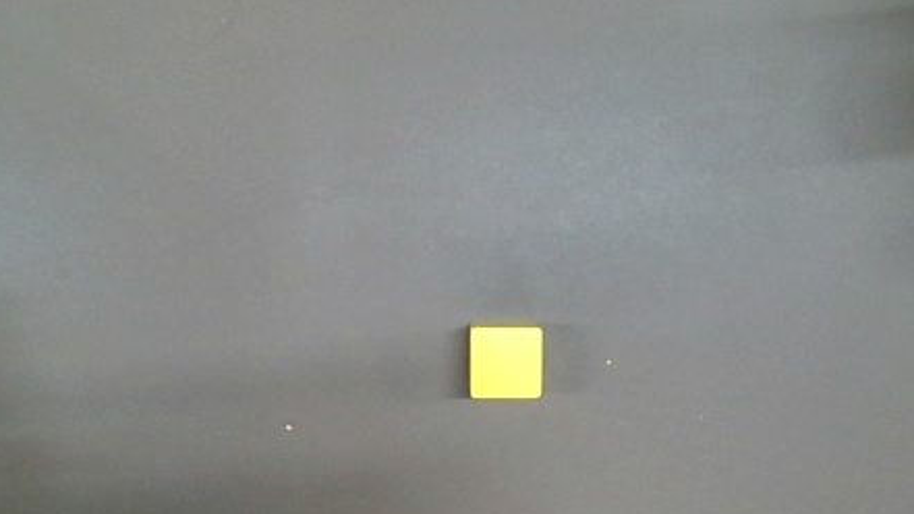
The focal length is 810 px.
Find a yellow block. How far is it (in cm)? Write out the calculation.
Location: (506, 363)
Edge pixels: (471, 362), (541, 362)
Size in pixels = 541 - 471 = 70 px
True size ~ 5.0 cm
Depth = focal length * true size / size in pixels = 810 * 5.0 / 70 = 57.9 cm
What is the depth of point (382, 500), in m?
0.618
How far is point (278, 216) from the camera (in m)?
0.590
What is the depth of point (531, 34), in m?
0.569
